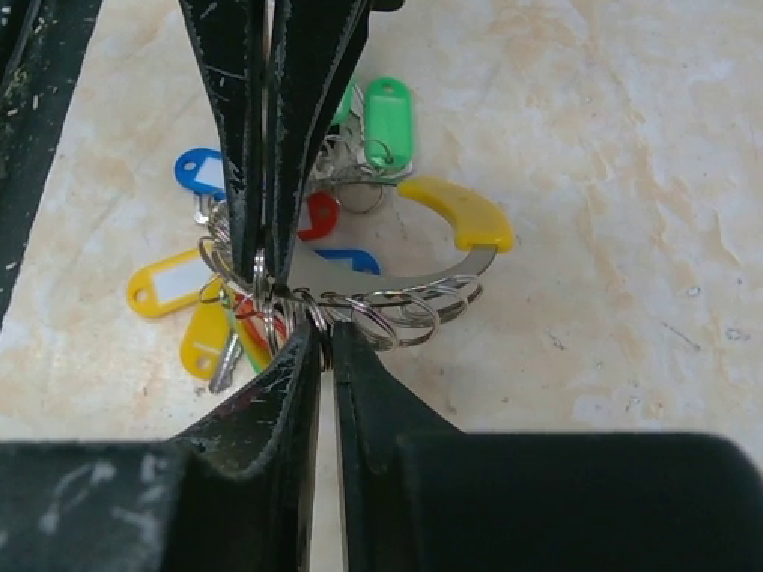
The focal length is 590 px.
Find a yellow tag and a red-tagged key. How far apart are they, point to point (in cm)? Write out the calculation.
Yellow tag: pixel (169, 285), depth ~ 24.8 cm
Red-tagged key: pixel (319, 214), depth ~ 25.9 cm
Difference across the image ~ 7.0 cm
Depth difference = 25.9 - 24.8 = 1.1 cm
Distance = sqrt(difference across the image**2 + depth difference**2) = sqrt(7.0**2 + 1.1**2) = 7.1 cm
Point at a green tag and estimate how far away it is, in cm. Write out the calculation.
Location: (390, 124)
Edges: (364, 124), (413, 124)
Span in the image = 413 - 364 = 49 px
True span ~ 2.2 cm
Distance = focal length * true span / span in the image = 590 * 2.2 / 49 = 26.5 cm
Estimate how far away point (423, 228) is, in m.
0.262
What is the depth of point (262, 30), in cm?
11.7
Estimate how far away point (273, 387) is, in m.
0.099
